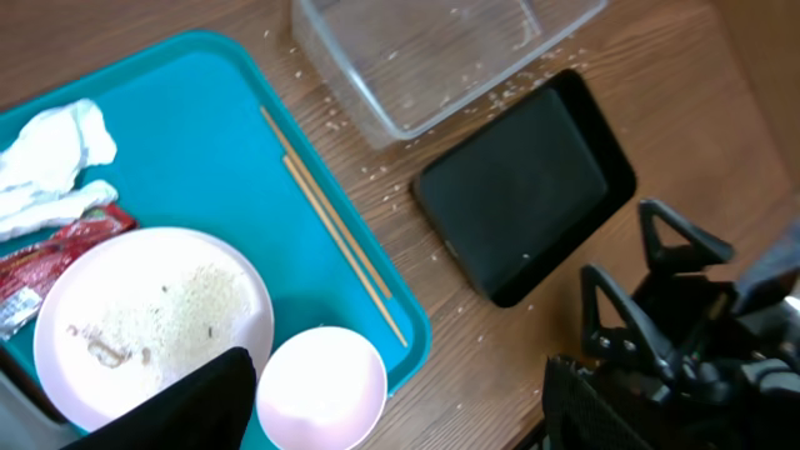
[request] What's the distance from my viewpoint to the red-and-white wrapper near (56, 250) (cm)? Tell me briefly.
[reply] Approximately 33.3 cm.
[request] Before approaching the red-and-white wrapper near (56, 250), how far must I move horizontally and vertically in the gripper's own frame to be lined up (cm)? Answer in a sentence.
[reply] Move the gripper 28.5 cm to the left and 9.3 cm down.
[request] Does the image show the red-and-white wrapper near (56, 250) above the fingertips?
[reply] Yes.
